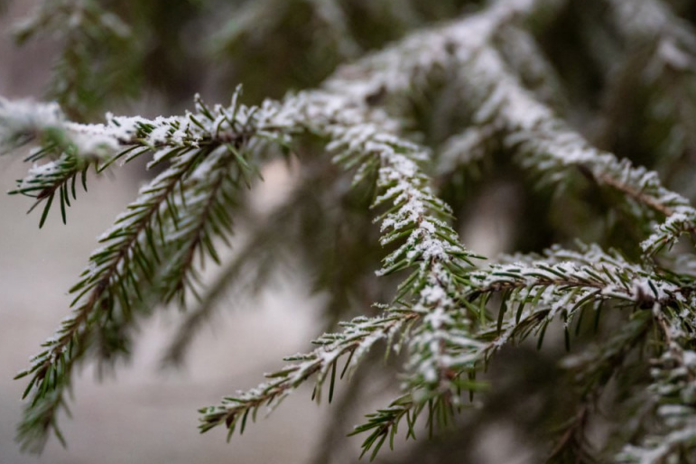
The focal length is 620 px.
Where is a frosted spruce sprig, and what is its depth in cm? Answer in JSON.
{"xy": [137, 234], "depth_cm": 23.4}
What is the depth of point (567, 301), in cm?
21.1
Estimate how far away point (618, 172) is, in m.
0.29
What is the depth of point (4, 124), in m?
0.18
